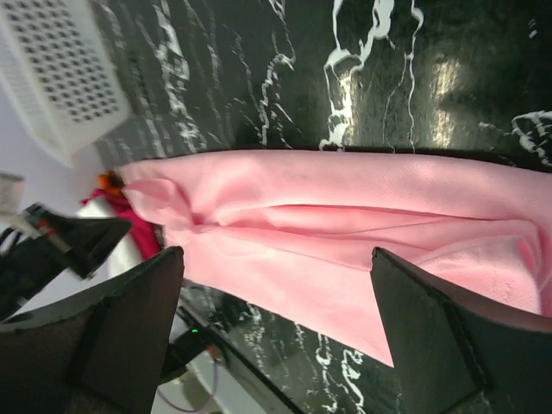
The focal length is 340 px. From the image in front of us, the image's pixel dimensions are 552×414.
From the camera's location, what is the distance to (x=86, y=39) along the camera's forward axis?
1.359 feet

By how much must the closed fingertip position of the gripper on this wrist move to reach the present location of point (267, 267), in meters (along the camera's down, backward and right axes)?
(0.042, -0.212, -0.011)

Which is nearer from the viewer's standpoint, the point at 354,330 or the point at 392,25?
the point at 392,25

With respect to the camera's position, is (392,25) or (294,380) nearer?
(392,25)

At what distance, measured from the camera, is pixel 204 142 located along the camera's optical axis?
35.4 cm

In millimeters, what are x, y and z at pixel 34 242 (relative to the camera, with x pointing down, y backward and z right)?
(37, -385, -282)

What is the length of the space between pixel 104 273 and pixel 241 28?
33.06 inches

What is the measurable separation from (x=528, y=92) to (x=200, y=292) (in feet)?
2.02

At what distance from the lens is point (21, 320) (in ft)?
0.23

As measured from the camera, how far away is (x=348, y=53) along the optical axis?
0.18 m

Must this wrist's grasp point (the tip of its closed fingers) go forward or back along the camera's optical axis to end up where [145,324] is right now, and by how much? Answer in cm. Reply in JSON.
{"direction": "back", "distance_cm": 4.3}

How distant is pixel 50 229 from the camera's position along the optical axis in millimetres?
378

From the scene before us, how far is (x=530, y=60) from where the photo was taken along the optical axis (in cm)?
12.7

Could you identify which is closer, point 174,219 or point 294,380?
point 174,219

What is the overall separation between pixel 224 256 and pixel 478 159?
12.91 inches

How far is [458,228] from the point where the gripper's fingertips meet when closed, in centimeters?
9.4

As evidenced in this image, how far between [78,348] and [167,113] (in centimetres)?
36.1

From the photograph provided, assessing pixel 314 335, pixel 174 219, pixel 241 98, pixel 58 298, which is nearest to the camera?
pixel 241 98

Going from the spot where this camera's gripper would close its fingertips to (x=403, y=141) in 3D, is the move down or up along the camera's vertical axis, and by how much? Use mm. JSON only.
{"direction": "up", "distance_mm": 57}

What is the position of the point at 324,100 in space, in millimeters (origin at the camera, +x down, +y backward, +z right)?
(-69, -210, 28)

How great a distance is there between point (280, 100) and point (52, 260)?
338 mm

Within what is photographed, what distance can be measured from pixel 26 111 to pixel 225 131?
1.738 feet

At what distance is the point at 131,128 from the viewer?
511 millimetres

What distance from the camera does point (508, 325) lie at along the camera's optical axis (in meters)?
0.06

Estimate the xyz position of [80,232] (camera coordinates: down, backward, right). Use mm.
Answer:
(27, -420, -249)

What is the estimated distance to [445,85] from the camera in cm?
15.3

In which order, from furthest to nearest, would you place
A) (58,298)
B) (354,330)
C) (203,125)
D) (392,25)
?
(58,298) → (203,125) → (354,330) → (392,25)
